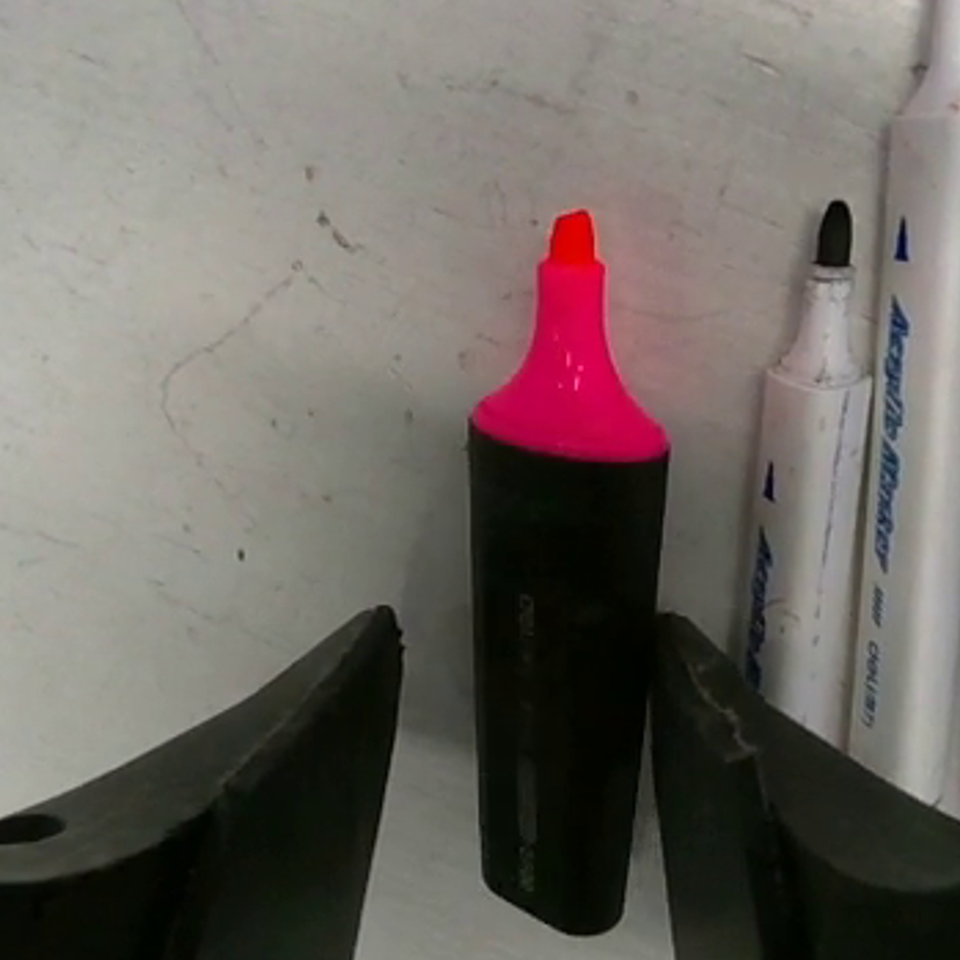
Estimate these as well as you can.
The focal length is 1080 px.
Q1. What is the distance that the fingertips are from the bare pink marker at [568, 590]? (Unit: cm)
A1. 1.9 centimeters.

